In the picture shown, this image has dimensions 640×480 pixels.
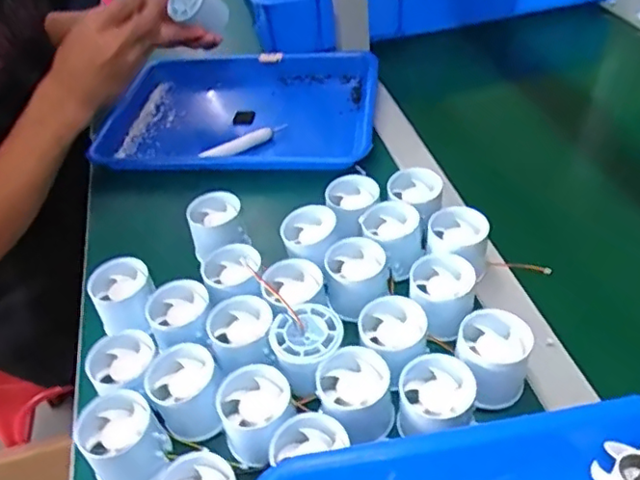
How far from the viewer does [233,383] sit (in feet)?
1.42

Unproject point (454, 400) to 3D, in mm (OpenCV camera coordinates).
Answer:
(92, 109, 412)

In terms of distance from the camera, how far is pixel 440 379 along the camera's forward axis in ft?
1.39

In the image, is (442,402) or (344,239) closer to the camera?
(442,402)

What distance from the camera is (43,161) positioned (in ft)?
2.00

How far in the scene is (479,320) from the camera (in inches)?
17.83

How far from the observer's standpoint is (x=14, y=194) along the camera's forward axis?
59.9cm

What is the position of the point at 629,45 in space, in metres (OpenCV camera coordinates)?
(0.503, -0.315, 0.982)

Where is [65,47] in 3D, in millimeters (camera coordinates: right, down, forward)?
(-243, -183, 577)

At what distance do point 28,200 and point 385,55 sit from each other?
52.8cm

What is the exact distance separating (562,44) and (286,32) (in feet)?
1.51

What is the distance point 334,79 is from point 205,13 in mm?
183

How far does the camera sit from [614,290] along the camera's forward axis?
2.323 ft

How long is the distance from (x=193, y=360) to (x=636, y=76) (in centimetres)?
89.9

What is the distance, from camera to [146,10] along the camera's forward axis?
0.63 meters

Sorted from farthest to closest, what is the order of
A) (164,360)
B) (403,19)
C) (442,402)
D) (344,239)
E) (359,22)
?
(403,19) → (359,22) → (344,239) → (164,360) → (442,402)

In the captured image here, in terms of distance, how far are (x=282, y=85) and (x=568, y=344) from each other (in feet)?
1.62

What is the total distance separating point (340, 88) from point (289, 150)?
0.441ft

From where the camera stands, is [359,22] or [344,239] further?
[359,22]

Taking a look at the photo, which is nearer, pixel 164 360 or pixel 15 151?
pixel 164 360

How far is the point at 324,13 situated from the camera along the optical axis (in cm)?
84.2

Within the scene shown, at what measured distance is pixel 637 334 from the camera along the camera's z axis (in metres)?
0.71

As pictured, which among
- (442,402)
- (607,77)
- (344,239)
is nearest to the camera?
(442,402)
